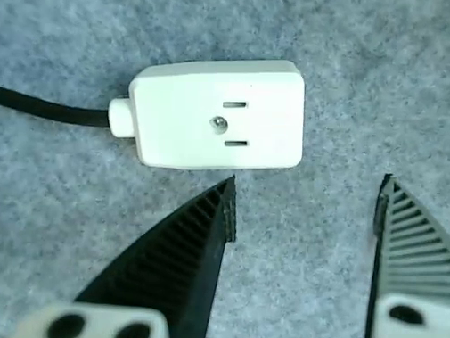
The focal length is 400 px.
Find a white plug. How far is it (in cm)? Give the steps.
Location: (202, 115)
Endpoints: (109, 116), (303, 113)
Apparent span = √((303 − 109)² + (116 − 113)²) = 194 px
True span ≈ 5.7 cm
Distance = focal length × true span / apparent span = 400 × 5.7 / 194 = 11.8 cm
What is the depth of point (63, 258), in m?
0.152
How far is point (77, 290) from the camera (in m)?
0.158
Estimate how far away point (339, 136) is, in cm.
14.1
